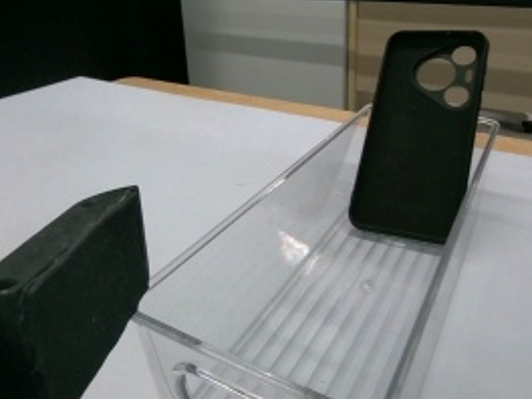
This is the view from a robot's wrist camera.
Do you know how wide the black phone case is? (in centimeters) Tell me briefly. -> I'd say 7.8 centimetres.
